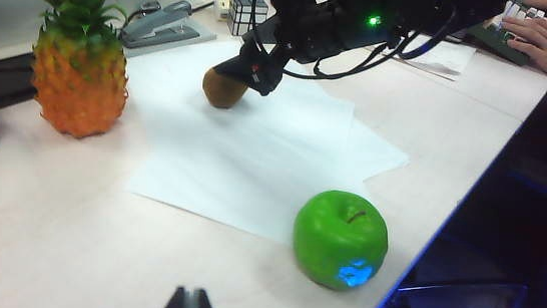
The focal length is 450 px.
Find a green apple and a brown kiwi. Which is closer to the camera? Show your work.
Green apple: at (339, 238), depth ≈ 36.3 cm
Brown kiwi: at (221, 88), depth ≈ 58.4 cm
Compare the depths: 36.3 < 58.4
Closer: green apple
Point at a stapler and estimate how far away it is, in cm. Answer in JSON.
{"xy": [161, 22], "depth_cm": 73.0}
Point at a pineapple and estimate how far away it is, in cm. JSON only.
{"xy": [78, 72], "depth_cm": 46.8}
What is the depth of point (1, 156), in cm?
47.8
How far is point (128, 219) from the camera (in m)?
0.430
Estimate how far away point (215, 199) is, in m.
0.467
